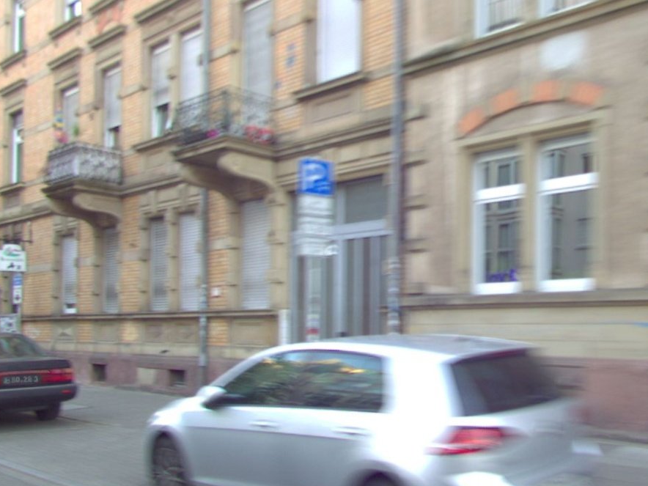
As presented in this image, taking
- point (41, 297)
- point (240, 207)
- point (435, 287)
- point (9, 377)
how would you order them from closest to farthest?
1. point (435, 287)
2. point (9, 377)
3. point (240, 207)
4. point (41, 297)

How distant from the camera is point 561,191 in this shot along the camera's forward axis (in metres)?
9.08

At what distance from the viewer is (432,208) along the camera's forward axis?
10378 millimetres

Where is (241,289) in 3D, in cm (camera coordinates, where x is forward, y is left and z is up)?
(1429, 153, -89)

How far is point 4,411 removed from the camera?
36.4 feet

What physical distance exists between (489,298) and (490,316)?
24cm

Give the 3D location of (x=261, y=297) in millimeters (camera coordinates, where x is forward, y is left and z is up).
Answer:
(13808, 1124, -1011)

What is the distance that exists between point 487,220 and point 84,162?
10328 mm

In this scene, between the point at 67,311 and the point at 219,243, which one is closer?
the point at 219,243

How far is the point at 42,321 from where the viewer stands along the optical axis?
20.4m

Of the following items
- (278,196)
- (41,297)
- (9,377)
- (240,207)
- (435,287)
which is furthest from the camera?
(41,297)

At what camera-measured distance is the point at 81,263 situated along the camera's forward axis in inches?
752

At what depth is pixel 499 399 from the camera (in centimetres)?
435

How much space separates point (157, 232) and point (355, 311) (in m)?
6.42

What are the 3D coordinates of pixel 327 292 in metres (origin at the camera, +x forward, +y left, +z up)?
(12.48, -0.09, -0.82)

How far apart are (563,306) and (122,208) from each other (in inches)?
464

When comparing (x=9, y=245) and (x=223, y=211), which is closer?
(x=223, y=211)

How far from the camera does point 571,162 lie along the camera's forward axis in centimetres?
1050

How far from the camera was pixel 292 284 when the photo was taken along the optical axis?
43.3 ft

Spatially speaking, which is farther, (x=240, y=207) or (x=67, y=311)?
(x=67, y=311)

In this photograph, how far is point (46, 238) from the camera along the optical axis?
817 inches

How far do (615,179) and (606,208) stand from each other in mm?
1769

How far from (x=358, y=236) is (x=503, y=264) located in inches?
112
